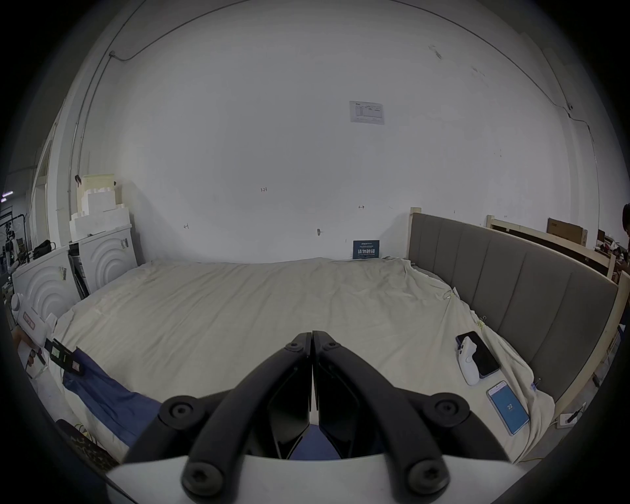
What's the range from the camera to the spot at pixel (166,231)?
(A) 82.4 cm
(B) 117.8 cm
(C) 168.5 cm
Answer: B
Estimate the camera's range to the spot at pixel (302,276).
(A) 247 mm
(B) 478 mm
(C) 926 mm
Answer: C
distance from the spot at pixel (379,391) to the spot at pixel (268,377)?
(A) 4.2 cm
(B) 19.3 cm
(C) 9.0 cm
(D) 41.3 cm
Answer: A
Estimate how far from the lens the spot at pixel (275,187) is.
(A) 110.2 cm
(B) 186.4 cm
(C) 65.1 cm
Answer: A
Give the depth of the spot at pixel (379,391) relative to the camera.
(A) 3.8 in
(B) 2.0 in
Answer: B
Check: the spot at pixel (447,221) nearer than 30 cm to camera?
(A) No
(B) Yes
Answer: A
